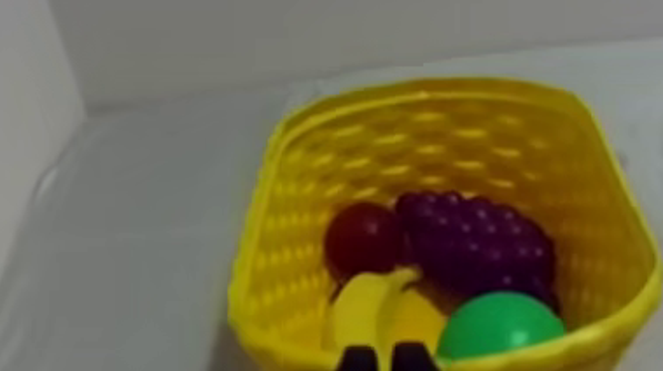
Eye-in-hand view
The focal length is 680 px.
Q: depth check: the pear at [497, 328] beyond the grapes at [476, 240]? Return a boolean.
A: False
